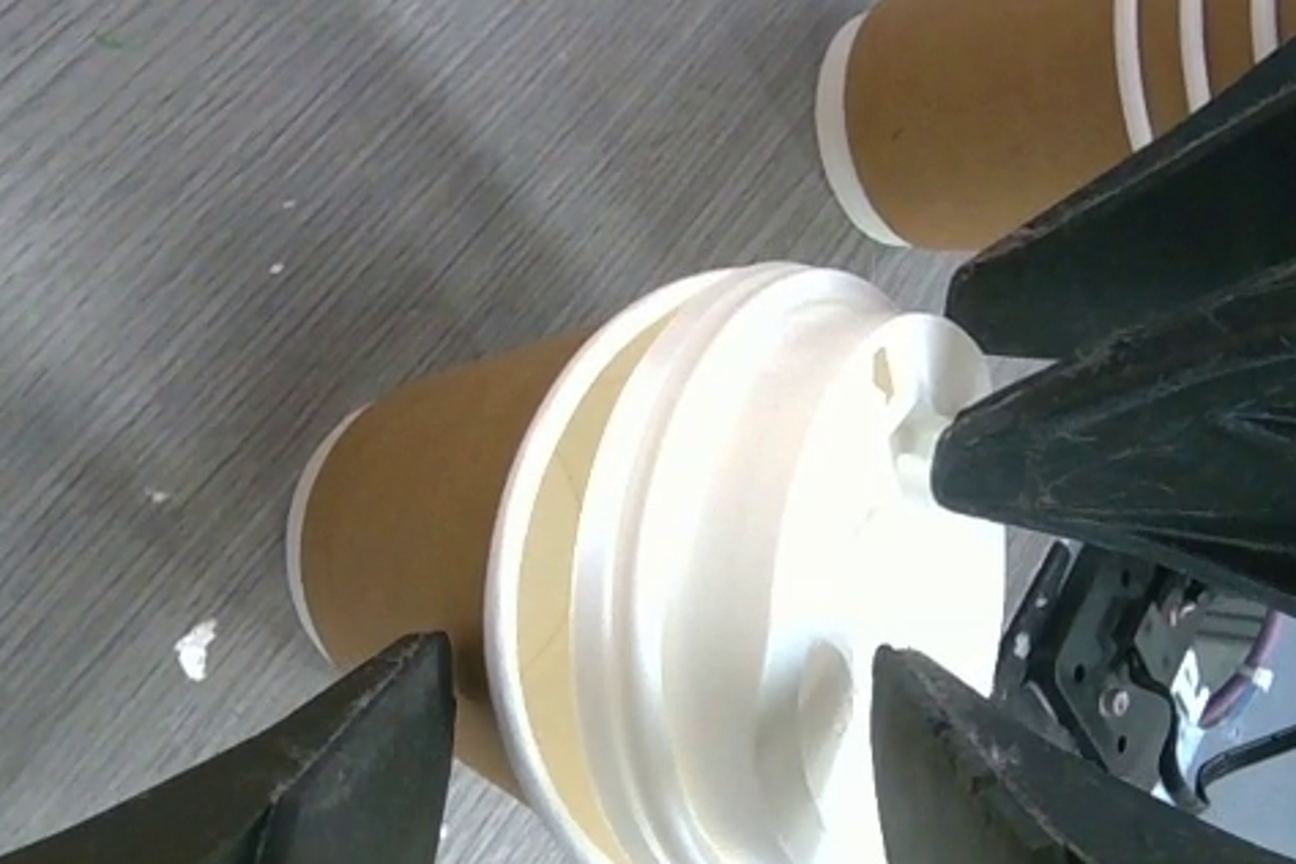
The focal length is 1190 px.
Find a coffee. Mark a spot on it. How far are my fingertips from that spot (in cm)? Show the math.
Where the fingertips would meet: at (658, 663), depth ≈ 14.9 cm
Coffee: at (725, 594), depth ≈ 13.4 cm
Forward = object depth - fingertip depth = 13.4 - 14.9 = -1.5 cm
Right of the fingertips ≈ 0.8 cm
Down from the fingertips ≈ -1.0 cm
Distance = √(forward² + right² + down²) = √((-1.5)² + 0.8² + (-1.0)²) = 2.0 cm
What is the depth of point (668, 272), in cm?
26.6
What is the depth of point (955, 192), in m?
0.272
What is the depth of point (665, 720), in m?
0.134
